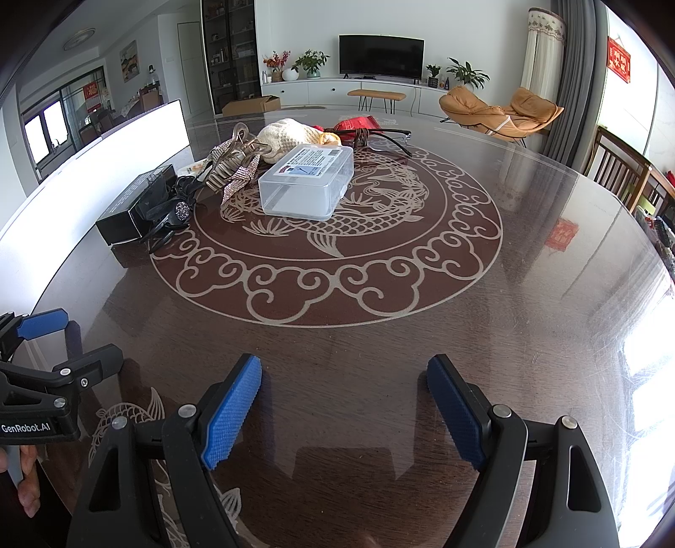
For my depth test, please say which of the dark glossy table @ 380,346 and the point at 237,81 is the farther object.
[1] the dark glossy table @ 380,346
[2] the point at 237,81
[2] the point at 237,81
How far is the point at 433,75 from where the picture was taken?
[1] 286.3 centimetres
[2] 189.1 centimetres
[2] 189.1 centimetres
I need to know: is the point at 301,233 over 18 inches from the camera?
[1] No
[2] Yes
[1] No
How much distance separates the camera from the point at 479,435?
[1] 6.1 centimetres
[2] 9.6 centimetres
[1] 6.1 centimetres
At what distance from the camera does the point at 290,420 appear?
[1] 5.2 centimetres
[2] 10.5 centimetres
[2] 10.5 centimetres
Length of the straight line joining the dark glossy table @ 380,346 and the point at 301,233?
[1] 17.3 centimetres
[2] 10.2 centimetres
[2] 10.2 centimetres
